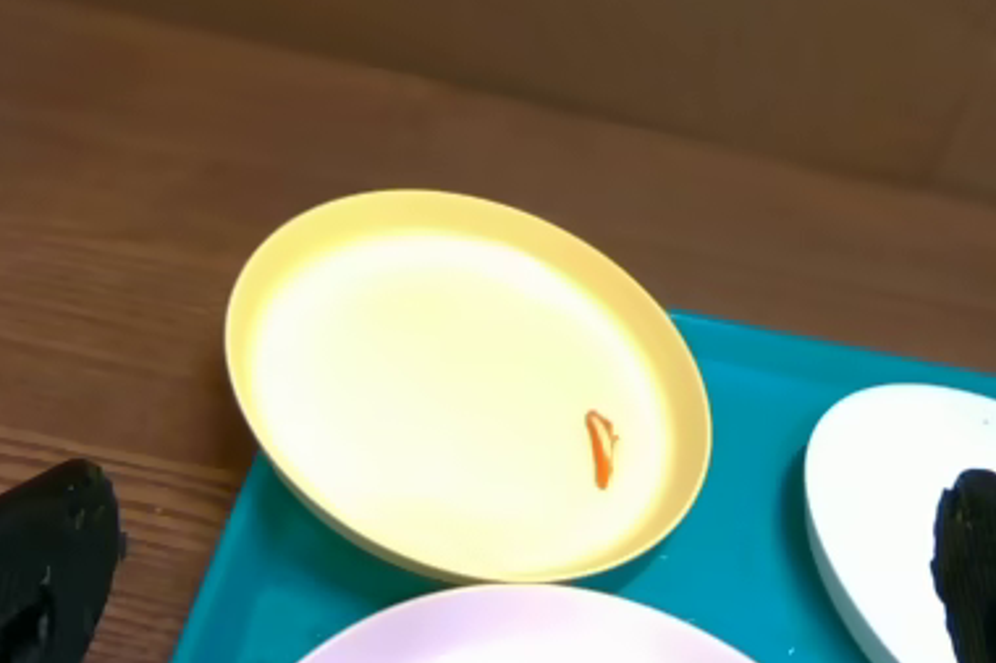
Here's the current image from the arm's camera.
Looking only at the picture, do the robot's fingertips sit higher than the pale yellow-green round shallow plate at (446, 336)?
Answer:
No
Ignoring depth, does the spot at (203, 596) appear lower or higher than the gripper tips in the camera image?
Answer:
Lower
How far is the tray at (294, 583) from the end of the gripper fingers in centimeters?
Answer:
19 cm
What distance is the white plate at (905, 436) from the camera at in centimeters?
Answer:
36 cm
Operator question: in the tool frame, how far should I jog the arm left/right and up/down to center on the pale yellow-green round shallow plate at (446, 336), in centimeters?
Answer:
Left 3 cm, down 13 cm
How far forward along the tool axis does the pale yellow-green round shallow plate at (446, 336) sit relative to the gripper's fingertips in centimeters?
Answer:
22 cm
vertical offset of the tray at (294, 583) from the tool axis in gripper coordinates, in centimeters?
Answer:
Down 14 cm
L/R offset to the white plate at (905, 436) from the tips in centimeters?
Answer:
Right 16 cm
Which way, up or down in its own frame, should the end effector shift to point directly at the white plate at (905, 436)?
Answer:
Down
